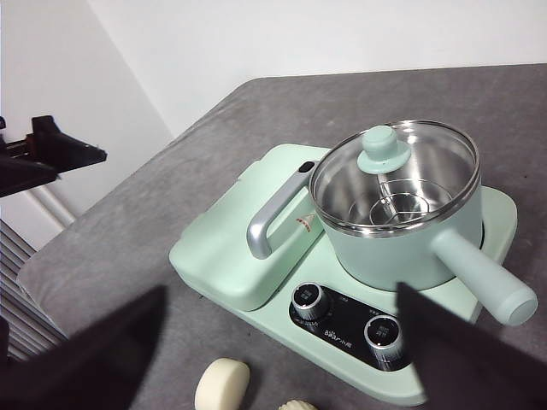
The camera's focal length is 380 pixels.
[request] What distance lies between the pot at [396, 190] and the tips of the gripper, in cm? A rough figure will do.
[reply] 30 centimetres
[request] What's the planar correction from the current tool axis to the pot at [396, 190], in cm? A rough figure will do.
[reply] 12 centimetres to the right; 6 centimetres down
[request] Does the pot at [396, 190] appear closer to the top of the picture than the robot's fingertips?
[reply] yes
